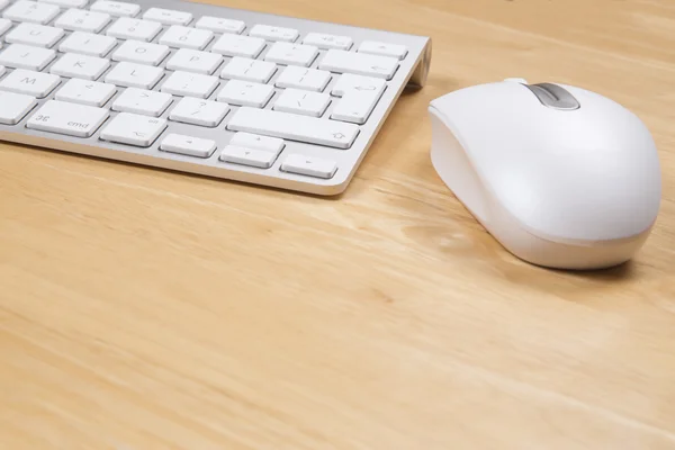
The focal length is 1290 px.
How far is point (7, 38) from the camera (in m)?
0.484
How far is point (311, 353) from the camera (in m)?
0.363
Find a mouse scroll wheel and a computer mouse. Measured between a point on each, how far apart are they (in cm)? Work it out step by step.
Mouse scroll wheel: at (555, 96), depth: about 40.8 cm
Computer mouse: at (550, 171), depth: about 37.9 cm
Offset in the image plane: about 2.6 cm
Depth offset = 40.8 - 37.9 = 2.9 cm
Straight-line distance = sqrt(offset in the image plane^2 + depth offset^2) = sqrt(2.6^2 + 2.9^2) = 3.9 cm
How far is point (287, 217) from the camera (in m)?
0.411
